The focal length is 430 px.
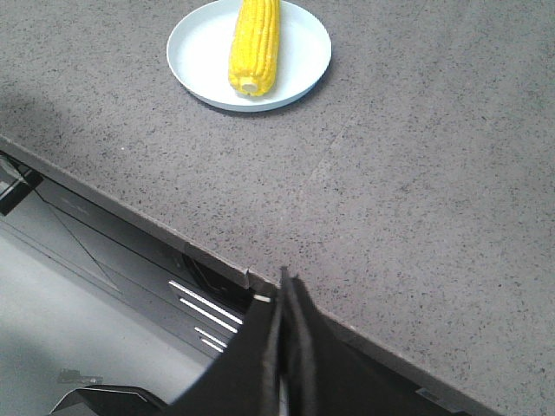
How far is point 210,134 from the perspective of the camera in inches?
17.24

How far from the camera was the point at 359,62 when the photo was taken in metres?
0.50

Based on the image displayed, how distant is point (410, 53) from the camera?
1.668 feet

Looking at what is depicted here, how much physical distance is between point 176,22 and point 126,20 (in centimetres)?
6.2

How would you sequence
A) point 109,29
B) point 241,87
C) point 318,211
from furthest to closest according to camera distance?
point 109,29
point 241,87
point 318,211

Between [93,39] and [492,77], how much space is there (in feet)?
1.53

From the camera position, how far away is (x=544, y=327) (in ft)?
1.10

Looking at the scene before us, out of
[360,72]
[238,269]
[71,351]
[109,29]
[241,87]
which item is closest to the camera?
[238,269]

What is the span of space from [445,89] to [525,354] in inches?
11.08

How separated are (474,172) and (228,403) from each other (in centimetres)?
40.9

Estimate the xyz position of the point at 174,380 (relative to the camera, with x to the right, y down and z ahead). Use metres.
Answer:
(-0.250, 0.456, 1.076)

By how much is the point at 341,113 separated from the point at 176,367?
882 mm

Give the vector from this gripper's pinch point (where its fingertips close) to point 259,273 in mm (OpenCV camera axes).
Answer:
(-16, 31, 241)

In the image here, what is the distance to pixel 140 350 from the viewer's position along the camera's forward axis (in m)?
1.11

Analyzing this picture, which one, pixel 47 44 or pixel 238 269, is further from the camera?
pixel 47 44

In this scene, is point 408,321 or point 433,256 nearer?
point 408,321

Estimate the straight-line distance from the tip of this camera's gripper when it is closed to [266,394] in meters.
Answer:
0.05

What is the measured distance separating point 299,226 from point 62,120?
27.2 centimetres

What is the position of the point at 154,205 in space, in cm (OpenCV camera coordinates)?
(-11.0, 0.7, 39.1)

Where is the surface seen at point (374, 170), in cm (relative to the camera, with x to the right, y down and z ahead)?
(9.7, -2.7, 41.6)

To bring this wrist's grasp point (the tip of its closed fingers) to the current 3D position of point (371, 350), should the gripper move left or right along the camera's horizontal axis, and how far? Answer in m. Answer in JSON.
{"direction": "right", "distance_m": 0.074}

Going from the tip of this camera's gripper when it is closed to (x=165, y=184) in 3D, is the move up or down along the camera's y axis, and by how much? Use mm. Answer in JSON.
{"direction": "up", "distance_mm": 45}

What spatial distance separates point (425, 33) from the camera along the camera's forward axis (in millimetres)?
528

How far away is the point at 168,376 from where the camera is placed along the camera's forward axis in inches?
42.51

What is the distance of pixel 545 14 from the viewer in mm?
552

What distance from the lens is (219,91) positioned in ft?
1.53

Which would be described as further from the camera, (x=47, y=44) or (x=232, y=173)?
(x=47, y=44)
